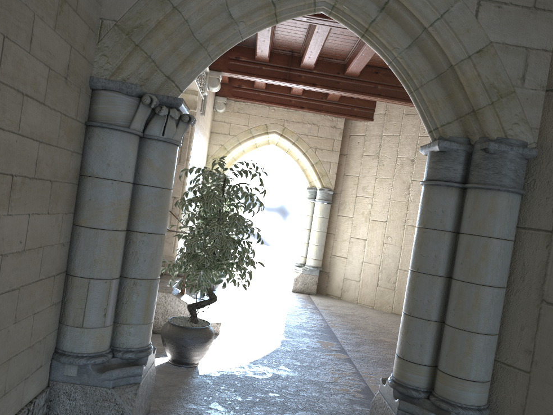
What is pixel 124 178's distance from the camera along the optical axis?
2345mm

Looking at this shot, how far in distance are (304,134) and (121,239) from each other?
6.09 meters

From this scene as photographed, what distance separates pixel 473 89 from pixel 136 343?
2059mm

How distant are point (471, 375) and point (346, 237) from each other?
5842 millimetres

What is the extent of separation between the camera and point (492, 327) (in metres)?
2.39

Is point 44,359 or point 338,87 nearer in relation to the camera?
point 44,359

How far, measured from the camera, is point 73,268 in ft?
7.51

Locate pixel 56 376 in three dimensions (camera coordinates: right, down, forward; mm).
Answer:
(-1016, 780, 2275)

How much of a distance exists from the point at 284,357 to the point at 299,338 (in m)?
0.77

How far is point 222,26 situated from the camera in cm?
251

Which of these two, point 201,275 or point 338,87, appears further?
point 338,87

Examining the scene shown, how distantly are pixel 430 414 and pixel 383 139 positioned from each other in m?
6.04

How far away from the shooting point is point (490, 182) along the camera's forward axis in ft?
7.89

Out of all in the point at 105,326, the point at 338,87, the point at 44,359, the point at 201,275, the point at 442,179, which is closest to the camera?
the point at 44,359

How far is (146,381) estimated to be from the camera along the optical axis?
2.57 meters

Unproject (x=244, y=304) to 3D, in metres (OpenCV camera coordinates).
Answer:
(-0.42, 1.27, 6.49)

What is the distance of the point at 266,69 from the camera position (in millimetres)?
6554

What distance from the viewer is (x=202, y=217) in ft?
12.1

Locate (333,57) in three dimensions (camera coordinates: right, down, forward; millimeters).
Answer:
(736, -1927, 6517)

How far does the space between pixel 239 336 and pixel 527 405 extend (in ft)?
9.69

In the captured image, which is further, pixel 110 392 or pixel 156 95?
pixel 156 95

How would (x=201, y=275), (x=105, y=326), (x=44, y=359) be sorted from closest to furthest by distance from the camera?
1. (x=44, y=359)
2. (x=105, y=326)
3. (x=201, y=275)

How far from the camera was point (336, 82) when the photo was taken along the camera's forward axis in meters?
6.60
